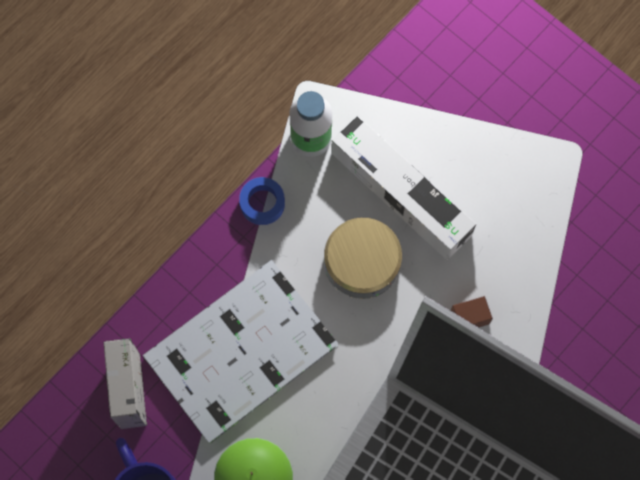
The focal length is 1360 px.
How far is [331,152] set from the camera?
154.6cm

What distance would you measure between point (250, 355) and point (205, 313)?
0.068 m

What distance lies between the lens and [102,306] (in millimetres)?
2396

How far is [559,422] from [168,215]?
1.238 meters

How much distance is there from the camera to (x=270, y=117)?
8.196ft

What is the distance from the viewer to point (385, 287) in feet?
4.858

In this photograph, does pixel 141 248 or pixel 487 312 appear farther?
pixel 141 248

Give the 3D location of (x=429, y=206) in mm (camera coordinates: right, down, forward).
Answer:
(119, -37, 1488)

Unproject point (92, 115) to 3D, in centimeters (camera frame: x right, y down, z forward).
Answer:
(-41.6, -22.8, 249.8)

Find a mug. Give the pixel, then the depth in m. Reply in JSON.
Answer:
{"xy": [139, 469], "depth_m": 1.396}

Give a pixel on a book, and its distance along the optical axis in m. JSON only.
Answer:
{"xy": [240, 351], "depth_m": 1.473}

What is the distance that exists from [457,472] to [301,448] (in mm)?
167

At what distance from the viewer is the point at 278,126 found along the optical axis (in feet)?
8.180

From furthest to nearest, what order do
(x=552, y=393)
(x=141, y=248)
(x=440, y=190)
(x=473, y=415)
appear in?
(x=141, y=248), (x=440, y=190), (x=473, y=415), (x=552, y=393)

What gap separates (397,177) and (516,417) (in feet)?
0.977

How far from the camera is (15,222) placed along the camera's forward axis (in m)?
2.439

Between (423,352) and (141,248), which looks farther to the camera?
(141,248)

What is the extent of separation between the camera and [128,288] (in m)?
2.406

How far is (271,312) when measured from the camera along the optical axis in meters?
1.485
